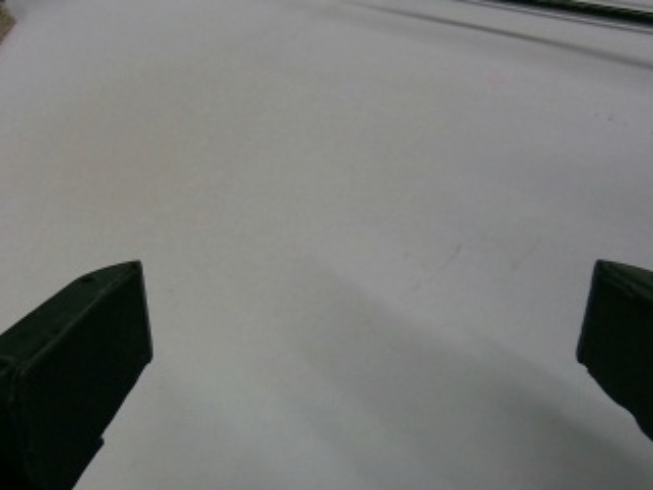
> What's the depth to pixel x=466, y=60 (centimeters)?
20.8 centimeters
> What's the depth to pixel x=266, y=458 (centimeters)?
12.6 centimeters
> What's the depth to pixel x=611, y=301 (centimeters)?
8.1 centimeters
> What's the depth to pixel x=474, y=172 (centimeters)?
16.8 centimeters
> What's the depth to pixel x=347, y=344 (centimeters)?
14.1 centimeters
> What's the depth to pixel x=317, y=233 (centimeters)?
16.9 centimeters
